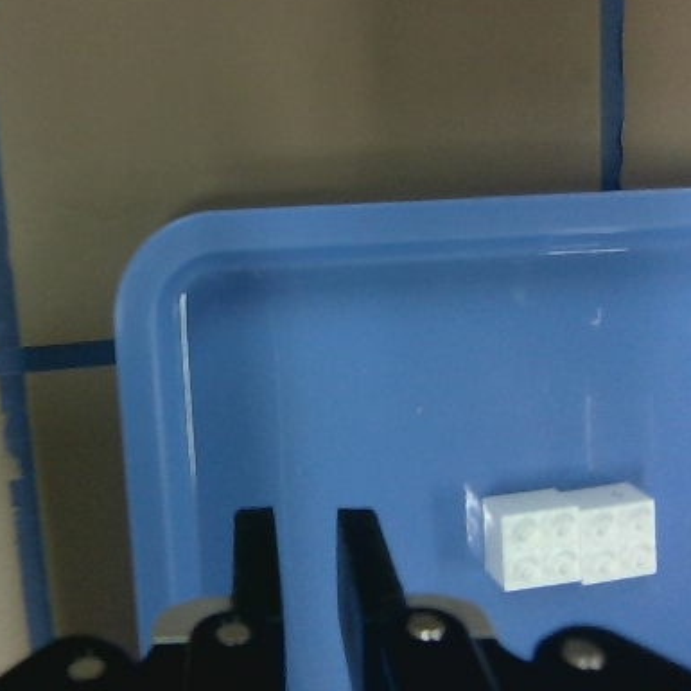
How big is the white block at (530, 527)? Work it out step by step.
Real size ≈ 3.6 cm
Opposite edges: (528, 493), (534, 588)
Size in the image = sqrt((534 - 528)^2 + (588 - 493)^2) = 95 px
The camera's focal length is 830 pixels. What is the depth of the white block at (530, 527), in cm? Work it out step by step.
Distance from the camera = focal length * real size / size in the image = 830 * 3.6 / 95 = 31.5 cm
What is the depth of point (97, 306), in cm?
31.2
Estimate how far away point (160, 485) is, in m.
0.29
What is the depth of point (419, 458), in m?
0.33
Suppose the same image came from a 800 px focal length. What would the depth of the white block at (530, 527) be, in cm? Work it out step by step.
Distance from the camera = focal length * real size / size in the image = 800 * 3.6 / 95 = 30.3 cm
